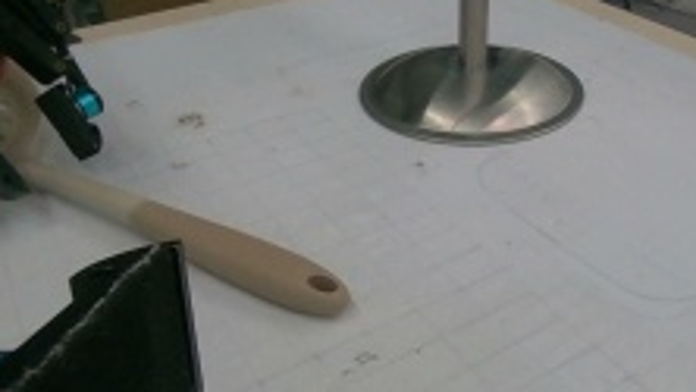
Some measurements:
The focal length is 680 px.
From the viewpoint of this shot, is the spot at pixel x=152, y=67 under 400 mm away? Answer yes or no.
No

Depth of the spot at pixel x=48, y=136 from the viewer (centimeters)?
44.5 cm

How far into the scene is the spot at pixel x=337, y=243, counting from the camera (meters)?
0.331 m

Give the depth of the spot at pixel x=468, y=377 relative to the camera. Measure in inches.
9.9 in

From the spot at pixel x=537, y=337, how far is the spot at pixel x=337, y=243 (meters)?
0.110 m

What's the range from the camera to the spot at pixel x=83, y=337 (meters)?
0.069 m

